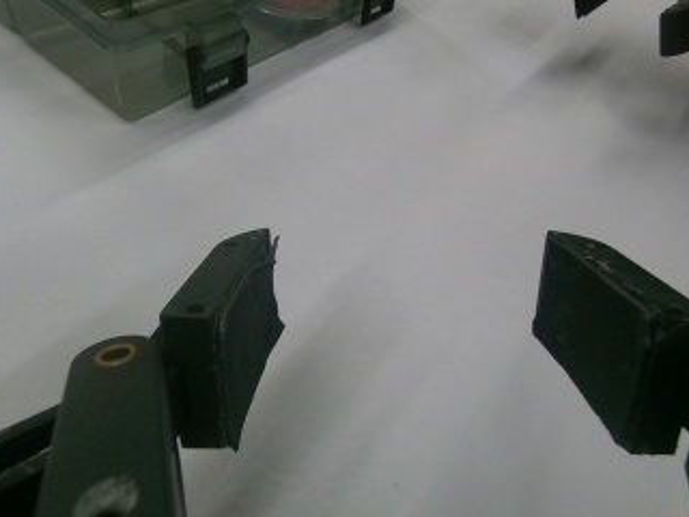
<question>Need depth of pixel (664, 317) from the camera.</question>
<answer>About 2.6 inches</answer>
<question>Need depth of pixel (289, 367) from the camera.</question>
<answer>About 5.5 inches</answer>
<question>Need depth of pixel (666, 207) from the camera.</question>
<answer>About 9.1 inches</answer>
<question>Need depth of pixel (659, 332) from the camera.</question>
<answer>About 2.6 inches</answer>
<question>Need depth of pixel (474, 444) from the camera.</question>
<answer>About 5.5 inches</answer>
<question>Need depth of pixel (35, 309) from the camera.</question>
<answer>About 5.3 inches</answer>
